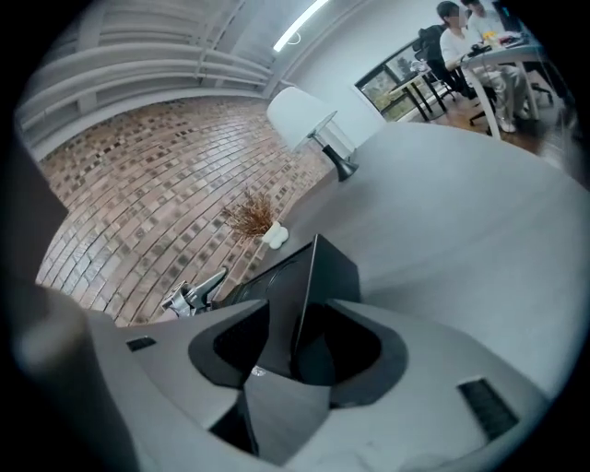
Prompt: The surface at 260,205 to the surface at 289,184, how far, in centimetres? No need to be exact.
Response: 87 cm

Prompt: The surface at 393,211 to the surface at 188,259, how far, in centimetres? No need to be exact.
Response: 78 cm

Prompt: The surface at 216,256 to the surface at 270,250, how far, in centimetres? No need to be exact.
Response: 29 cm

